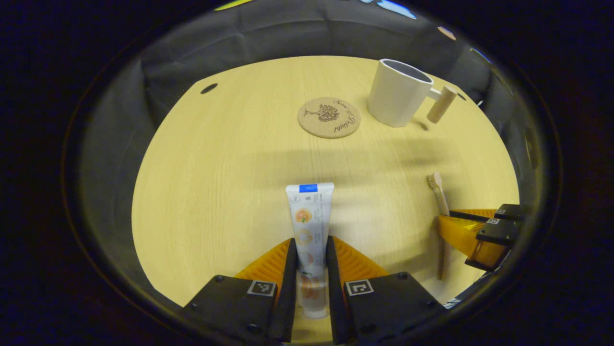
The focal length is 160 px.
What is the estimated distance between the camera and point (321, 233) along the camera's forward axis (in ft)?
0.35

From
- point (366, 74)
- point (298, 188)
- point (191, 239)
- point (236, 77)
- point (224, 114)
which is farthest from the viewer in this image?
point (236, 77)

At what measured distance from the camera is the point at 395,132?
0.661 feet

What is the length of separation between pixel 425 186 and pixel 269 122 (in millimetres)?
252

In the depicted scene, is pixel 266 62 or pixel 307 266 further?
pixel 266 62

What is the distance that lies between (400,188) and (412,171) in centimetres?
3.7

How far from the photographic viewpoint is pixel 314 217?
104 millimetres

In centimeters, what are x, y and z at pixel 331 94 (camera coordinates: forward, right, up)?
(24.7, 4.5, 16.9)

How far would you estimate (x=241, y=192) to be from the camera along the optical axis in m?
0.17

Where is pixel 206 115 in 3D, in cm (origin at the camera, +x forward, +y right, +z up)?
(25.3, -21.6, 14.5)

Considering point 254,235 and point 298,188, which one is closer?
point 298,188

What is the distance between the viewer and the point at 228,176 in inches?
7.20

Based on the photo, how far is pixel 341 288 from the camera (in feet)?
0.20

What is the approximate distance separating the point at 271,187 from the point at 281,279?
4.68 inches

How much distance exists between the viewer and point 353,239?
143mm

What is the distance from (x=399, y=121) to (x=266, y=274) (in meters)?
0.27

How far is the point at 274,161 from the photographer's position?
189mm
